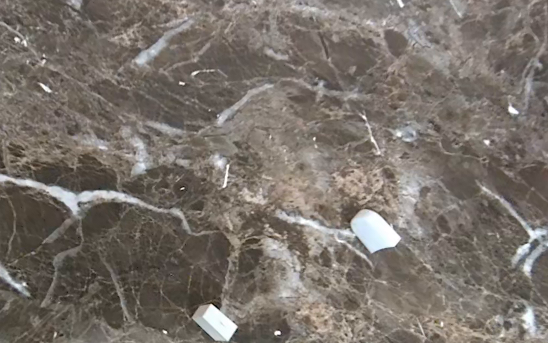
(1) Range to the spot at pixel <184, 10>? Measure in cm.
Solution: 25.5
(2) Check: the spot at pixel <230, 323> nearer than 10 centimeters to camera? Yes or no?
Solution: no
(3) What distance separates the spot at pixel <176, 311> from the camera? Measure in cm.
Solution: 20.4
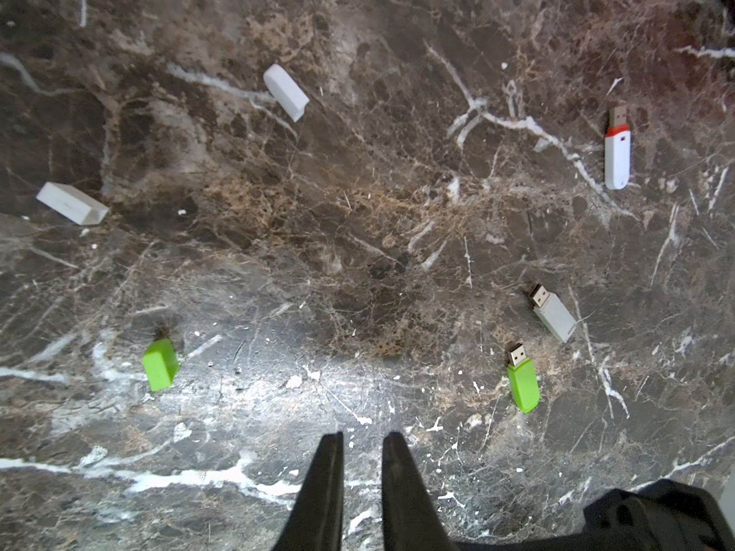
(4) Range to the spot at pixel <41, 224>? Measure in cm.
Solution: 12.8
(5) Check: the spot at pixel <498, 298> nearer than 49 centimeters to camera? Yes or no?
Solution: yes
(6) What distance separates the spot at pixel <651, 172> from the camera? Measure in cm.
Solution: 26.0
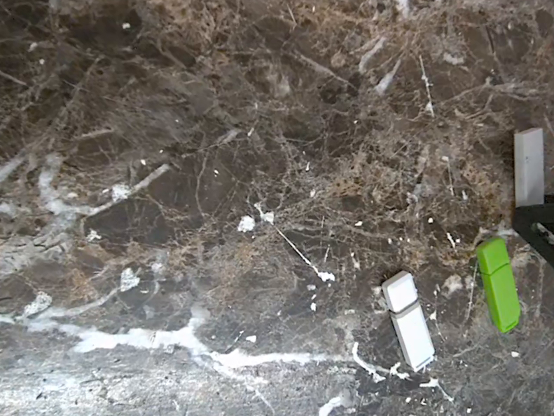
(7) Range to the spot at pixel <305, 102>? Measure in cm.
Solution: 24.9
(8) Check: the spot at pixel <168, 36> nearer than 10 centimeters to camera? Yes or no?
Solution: no
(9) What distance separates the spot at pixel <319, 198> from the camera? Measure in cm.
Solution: 25.8
